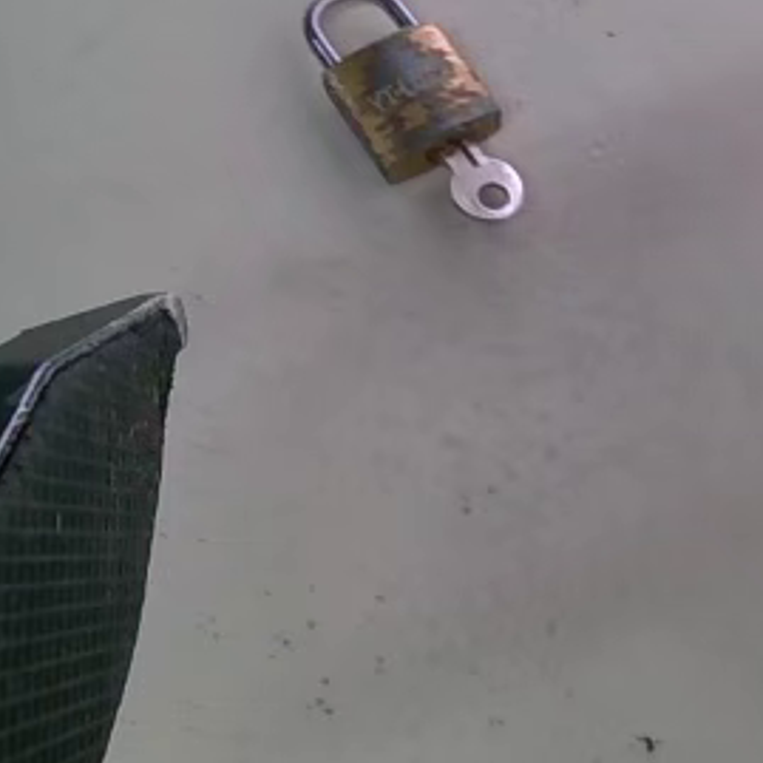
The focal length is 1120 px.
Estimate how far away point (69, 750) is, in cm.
7.1
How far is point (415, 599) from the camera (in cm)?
16.0
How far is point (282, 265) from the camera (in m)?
0.190
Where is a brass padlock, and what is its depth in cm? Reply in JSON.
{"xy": [409, 95], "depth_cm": 19.9}
